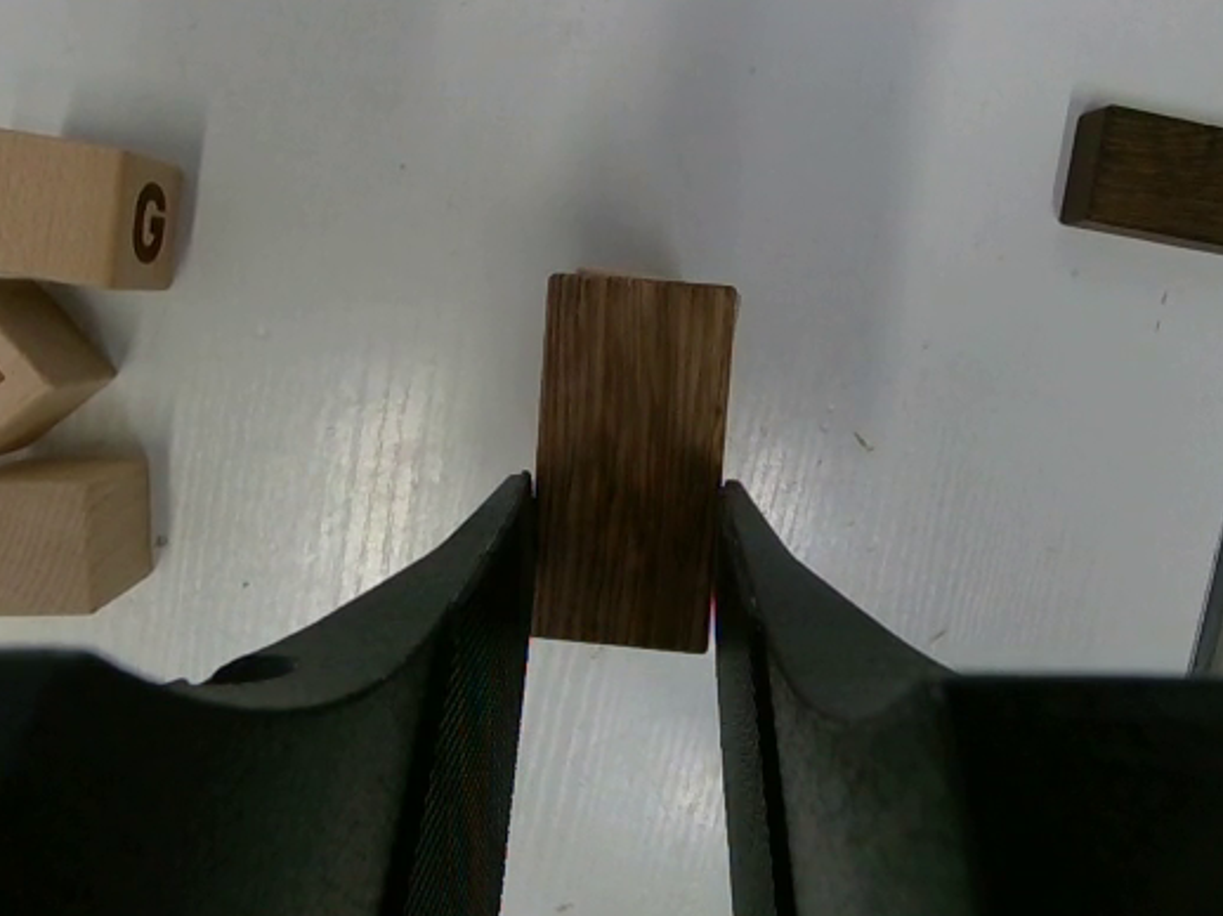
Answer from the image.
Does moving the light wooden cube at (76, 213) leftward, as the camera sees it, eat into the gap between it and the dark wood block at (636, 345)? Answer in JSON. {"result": "no"}
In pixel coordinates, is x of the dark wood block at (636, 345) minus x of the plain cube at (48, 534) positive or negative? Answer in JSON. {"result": "positive"}
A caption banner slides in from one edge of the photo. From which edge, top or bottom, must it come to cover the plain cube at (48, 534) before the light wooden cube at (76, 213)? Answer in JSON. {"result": "bottom"}
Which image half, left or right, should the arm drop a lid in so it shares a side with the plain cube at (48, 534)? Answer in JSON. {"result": "left"}
